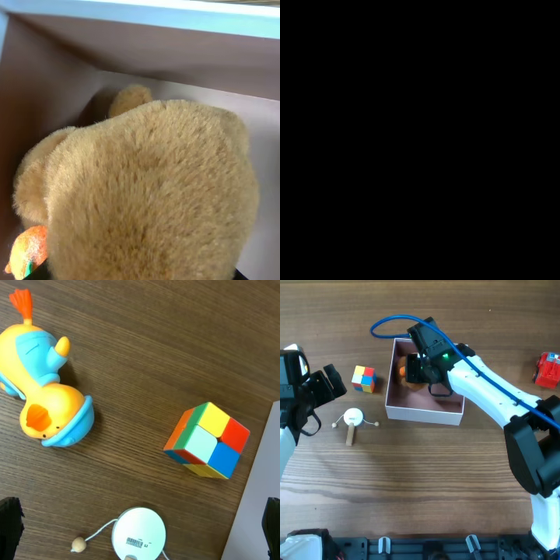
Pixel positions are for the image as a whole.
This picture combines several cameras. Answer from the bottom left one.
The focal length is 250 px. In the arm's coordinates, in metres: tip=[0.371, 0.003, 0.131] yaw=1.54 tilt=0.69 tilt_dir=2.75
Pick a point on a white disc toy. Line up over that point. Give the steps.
White disc toy: at (139, 532)
Going straight down, the gripper lands at: (98, 483)
Gap right in the picture ≈ 0.037 m
Gap up in the picture ≈ -0.043 m
Picture right, in the arm's axes = (cos(yaw), sin(yaw)) = (cos(1.54), sin(1.54)) = (0.031, 1.000)
Picture up, in the arm's axes = (-sin(yaw), cos(yaw)) = (-1.000, 0.031)
Move = gap right × picture right + gap up × picture up = 0.037 × (0.031, 1.000) + (-0.043) × (-1.000, 0.031) = (0.044, 0.036) m
New position = tip + move = (0.371, 0.003) + (0.044, 0.036) = (0.415, 0.039) m
Distance to move = √(0.044² + 0.036²) = 0.057 m
Lined up already (within 0.02 m)? 0.057 ≥ 0.02, so no
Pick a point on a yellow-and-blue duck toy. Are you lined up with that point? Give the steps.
Yellow-and-blue duck toy: at (42, 381)
Going straight down, the gripper lands at: (98, 483)
Gap right in the picture ≈ -0.050 m
Gap up in the picture ≈ 0.078 m
Picture right, in the arm's axes = (cos(yaw), sin(yaw)) = (cos(1.54), sin(1.54)) = (0.031, 1.000)
Picture up, in the arm's axes = (-sin(yaw), cos(yaw)) = (-1.000, 0.031)
Move = gap right × picture right + gap up × picture up = -0.050 × (0.031, 1.000) + 0.078 × (-1.000, 0.031) = (-0.080, -0.048) m
New position = tip + move = (0.371, 0.003) + (-0.080, -0.048) = (0.291, -0.045) m
Distance to move = √((-0.080)² + (-0.048)²) = 0.093 m
Lined up (within 0.02 m)? 0.093 ≥ 0.02, so no
